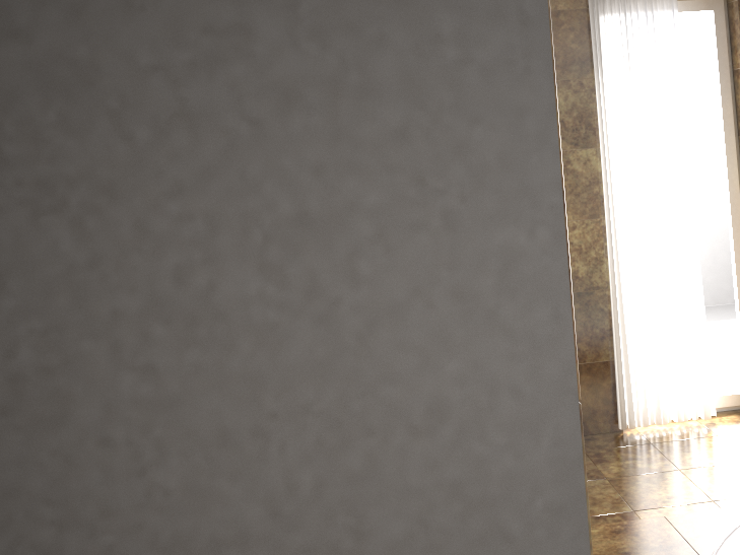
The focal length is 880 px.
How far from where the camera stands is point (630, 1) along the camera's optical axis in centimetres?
422

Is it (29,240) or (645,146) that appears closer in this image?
(29,240)

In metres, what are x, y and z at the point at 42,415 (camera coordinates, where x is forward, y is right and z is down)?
(0.52, -0.18, 0.07)

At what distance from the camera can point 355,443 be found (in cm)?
54

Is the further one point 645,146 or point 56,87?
point 645,146

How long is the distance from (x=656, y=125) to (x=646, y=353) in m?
1.15

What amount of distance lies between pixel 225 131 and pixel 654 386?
4.33 metres

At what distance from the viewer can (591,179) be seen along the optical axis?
439cm

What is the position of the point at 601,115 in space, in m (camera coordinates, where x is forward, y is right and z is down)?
(4.30, 1.16, -0.80)

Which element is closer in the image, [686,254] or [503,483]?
[503,483]

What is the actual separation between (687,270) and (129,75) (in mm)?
4357

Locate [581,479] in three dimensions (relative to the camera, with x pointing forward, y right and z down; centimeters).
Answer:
(55, 13, 12)

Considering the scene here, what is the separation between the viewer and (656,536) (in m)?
3.24

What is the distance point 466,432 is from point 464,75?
0.21 m

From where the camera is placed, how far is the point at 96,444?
0.53 metres

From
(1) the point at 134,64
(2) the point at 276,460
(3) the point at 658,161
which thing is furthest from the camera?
(3) the point at 658,161

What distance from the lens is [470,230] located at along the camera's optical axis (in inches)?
20.5

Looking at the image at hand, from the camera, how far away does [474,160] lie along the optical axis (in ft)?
1.69

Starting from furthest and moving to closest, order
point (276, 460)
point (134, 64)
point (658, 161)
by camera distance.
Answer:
point (658, 161) > point (276, 460) > point (134, 64)

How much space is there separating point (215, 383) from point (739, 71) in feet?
14.8

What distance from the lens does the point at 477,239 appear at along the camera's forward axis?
52 centimetres

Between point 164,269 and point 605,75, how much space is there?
4120 mm

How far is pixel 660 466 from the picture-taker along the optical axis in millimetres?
4137
